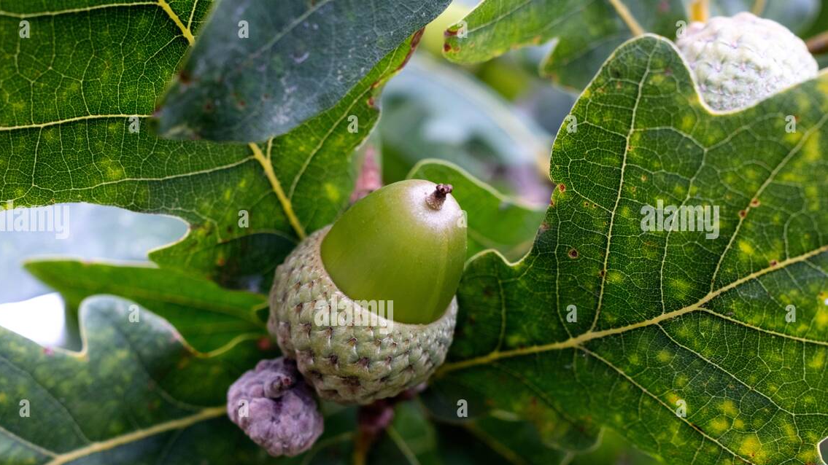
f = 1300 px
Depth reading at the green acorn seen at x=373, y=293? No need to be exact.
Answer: 5 inches
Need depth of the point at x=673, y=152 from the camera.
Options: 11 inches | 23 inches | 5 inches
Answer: 5 inches
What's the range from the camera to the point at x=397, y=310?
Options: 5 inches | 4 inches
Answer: 5 inches
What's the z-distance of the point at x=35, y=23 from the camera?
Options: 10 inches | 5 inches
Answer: 5 inches
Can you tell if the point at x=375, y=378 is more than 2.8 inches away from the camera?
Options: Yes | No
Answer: Yes
